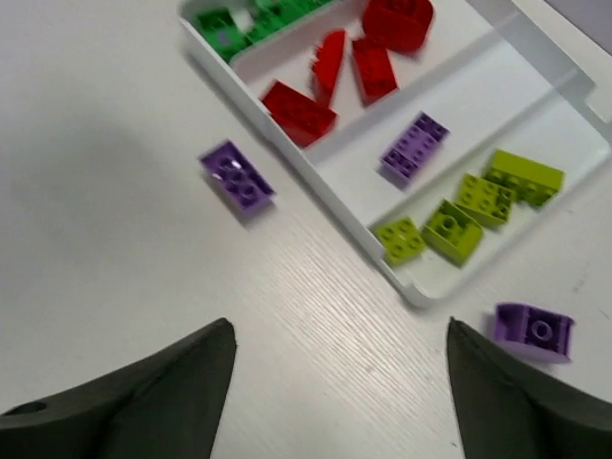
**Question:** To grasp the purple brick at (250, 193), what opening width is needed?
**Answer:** 3.0 cm

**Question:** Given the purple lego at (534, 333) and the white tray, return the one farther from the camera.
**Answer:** the white tray

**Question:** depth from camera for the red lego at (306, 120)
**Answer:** 37.9 cm

